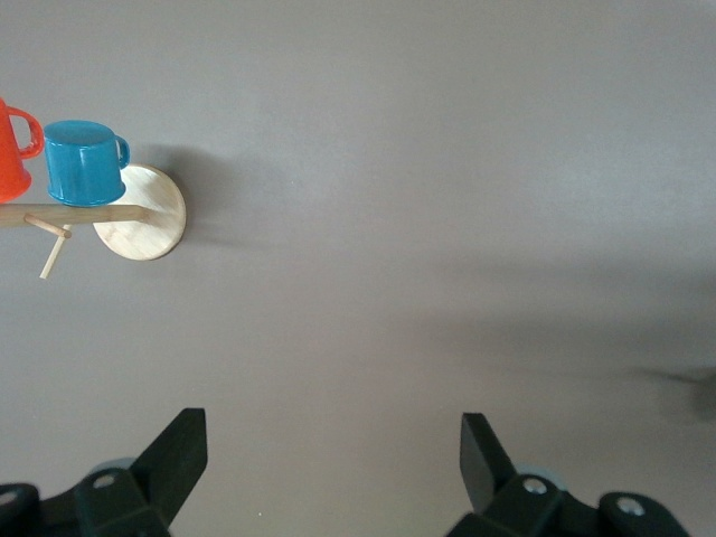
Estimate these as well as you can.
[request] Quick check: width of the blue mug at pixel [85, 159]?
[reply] 8.3 cm
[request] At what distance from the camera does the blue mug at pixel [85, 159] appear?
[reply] 43.4 cm
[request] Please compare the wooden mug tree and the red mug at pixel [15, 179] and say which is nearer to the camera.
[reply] the red mug
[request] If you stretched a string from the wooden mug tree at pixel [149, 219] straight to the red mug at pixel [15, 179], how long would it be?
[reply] 23.9 cm
